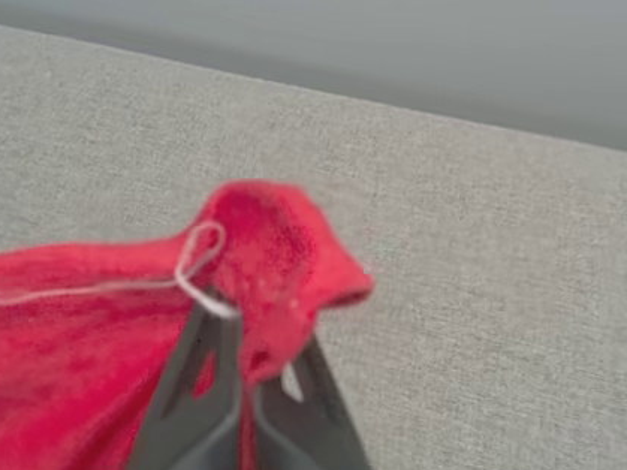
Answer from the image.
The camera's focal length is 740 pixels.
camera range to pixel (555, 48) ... 51.2 cm.
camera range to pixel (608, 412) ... 29.0 cm.
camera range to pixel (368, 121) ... 37.4 cm.
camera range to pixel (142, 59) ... 38.5 cm.
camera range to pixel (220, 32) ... 60.0 cm.
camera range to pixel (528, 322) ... 30.9 cm.
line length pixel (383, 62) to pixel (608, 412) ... 34.7 cm.
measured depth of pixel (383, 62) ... 57.0 cm.
